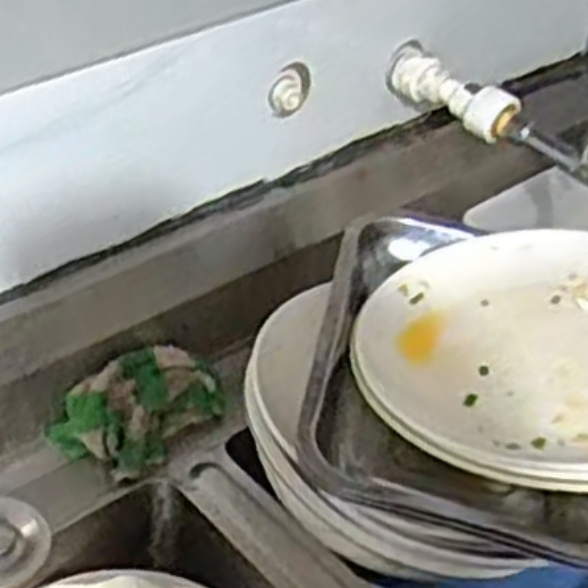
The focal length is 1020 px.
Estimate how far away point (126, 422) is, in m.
0.78
